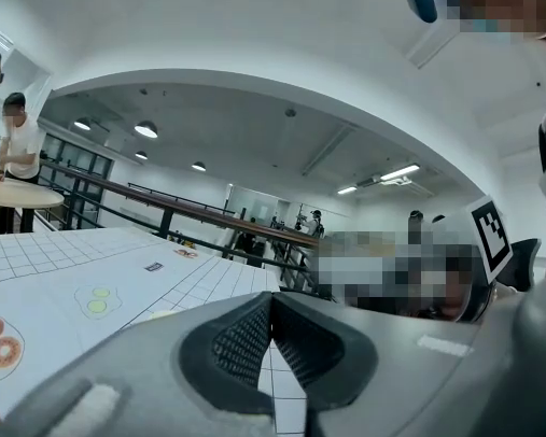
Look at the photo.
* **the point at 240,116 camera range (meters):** 3.61
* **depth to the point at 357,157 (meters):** 4.21
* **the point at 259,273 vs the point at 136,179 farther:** point at 136,179
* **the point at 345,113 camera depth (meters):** 1.23
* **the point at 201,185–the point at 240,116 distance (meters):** 3.15
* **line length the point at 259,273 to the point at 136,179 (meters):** 7.48
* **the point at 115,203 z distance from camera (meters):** 5.73
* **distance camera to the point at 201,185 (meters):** 5.77
